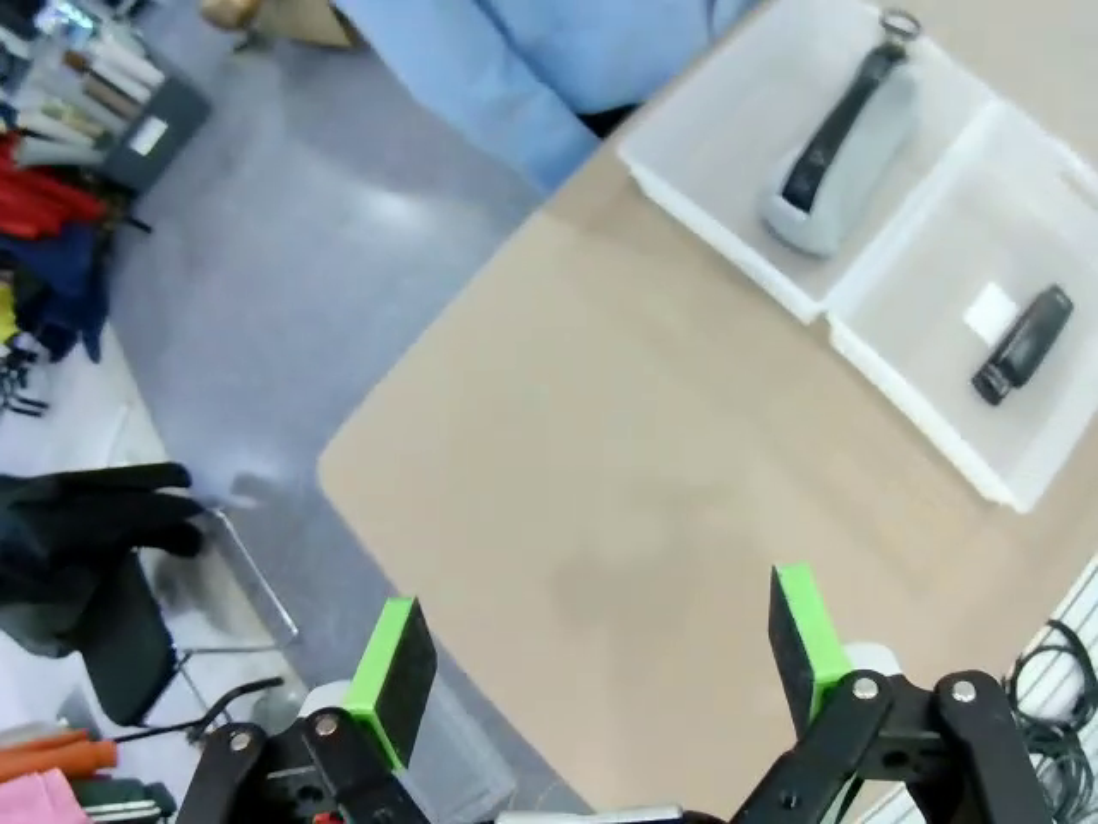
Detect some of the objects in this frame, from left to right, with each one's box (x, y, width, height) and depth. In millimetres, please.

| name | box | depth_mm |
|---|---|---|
| black chair | [70, 553, 213, 189] | 1290 |
| gray storage box | [100, 57, 111, 135] | 2023 |
| clear plastic bin | [398, 676, 118, 148] | 1375 |
| clear plastic bin | [619, 0, 374, 323] | 532 |
| clear plastic bin | [829, 103, 269, 409] | 441 |
| black stapler | [971, 285, 103, 120] | 386 |

